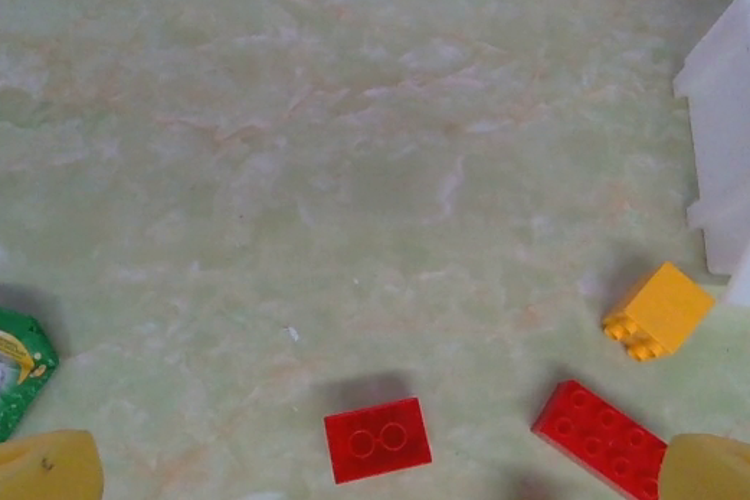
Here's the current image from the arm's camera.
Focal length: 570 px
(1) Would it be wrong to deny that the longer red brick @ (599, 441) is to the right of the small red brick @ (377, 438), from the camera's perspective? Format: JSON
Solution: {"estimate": "yes"}
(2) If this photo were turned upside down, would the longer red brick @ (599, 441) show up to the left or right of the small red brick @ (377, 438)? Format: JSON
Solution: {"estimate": "left"}
